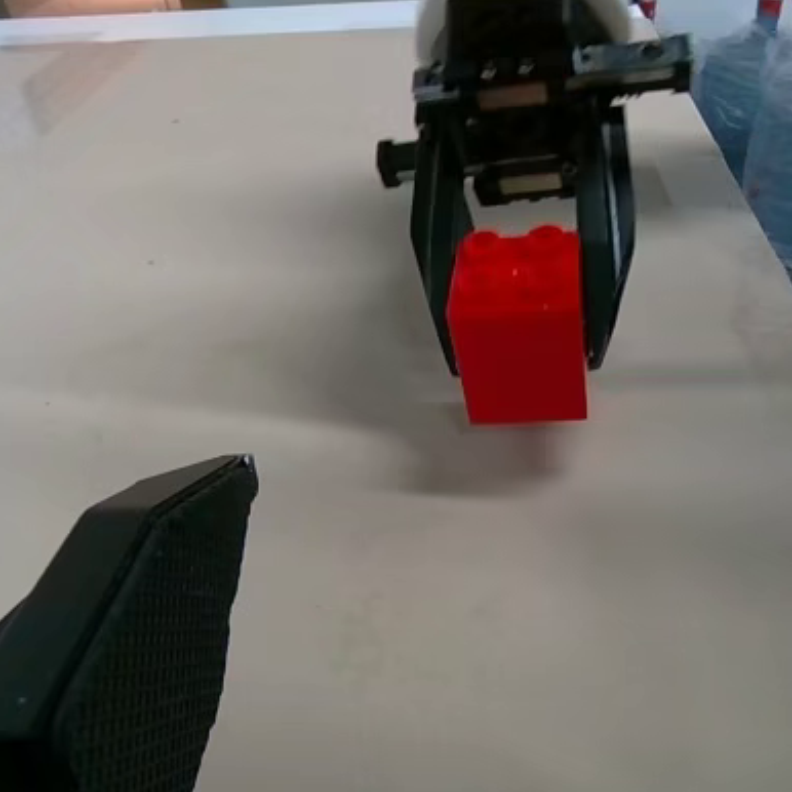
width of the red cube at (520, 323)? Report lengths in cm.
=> roughly 3.0 cm
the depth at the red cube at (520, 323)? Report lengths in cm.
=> It's roughly 18.5 cm from the lens.
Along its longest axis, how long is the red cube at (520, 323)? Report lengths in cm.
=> That's around 4.5 cm.
